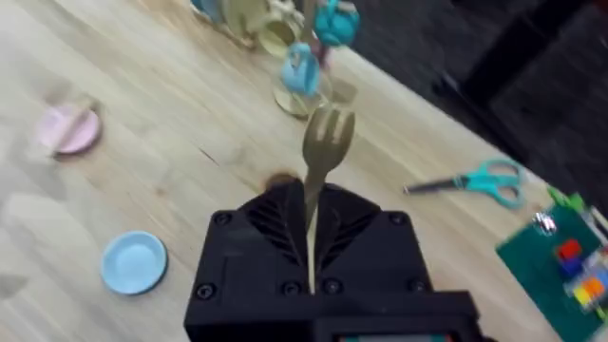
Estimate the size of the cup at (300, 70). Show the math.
Real size ≈ 6.6 cm
Edges: (296, 92), (307, 43)
Apparent size = sqrt((307 - 296)^2 + (92 - 43)^2) = 50 px
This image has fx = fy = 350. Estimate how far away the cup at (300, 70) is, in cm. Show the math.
Depth = focal length * real size / apparent size = 350 * 6.6 / 50 = 46.2 cm
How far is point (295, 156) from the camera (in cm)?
54.2
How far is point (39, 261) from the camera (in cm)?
44.8
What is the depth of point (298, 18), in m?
0.437
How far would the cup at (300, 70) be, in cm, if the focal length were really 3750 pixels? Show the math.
Depth = focal length * real size / apparent size = 3750 * 6.6 / 50 = 495.0 cm
